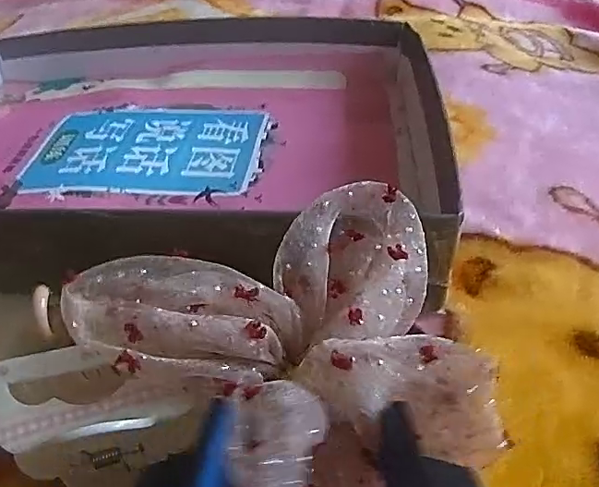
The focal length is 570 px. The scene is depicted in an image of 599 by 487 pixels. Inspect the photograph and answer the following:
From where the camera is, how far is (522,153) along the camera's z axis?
0.276 m

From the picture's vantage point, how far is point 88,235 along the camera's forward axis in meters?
0.177

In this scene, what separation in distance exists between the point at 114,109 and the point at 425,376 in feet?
0.870

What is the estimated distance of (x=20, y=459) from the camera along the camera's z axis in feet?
0.431

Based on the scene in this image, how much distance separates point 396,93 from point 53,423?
10.79 inches

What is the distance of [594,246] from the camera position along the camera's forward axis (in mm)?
215

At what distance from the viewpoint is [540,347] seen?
0.172m

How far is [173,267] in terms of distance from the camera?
139 mm

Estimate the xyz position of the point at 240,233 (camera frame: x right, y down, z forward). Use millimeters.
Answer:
(-18, -3, 172)

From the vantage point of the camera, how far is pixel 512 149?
280 millimetres

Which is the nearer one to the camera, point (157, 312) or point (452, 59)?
point (157, 312)

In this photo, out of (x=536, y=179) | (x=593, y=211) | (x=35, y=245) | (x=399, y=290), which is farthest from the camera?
(x=536, y=179)

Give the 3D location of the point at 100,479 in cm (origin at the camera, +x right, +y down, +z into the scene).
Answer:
(-5.4, 6.3, 13.7)

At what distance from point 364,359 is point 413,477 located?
0.117 feet

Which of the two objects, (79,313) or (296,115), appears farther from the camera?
(296,115)

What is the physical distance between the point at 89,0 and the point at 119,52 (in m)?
0.261

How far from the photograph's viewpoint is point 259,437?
109 millimetres

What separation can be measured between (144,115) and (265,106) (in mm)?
69

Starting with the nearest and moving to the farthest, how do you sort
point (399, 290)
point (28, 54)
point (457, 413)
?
point (457, 413)
point (399, 290)
point (28, 54)

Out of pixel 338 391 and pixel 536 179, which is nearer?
pixel 338 391

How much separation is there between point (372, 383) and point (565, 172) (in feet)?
0.654

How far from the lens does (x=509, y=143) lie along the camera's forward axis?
0.939 ft

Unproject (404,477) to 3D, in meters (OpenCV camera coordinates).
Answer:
(0.018, 0.040, 0.091)
